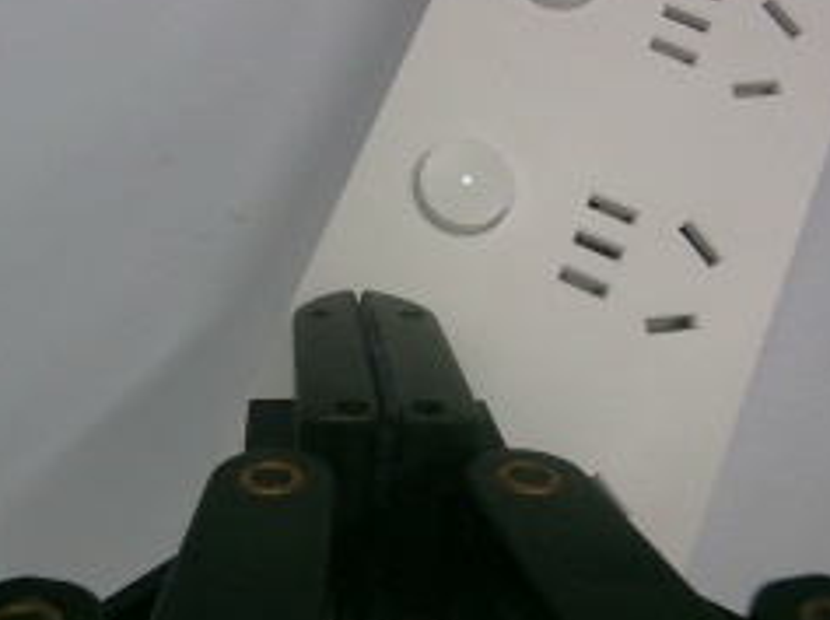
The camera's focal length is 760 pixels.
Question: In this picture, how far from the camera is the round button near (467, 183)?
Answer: Approx. 11.8 cm.

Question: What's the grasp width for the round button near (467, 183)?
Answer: Approx. 1.5 cm.

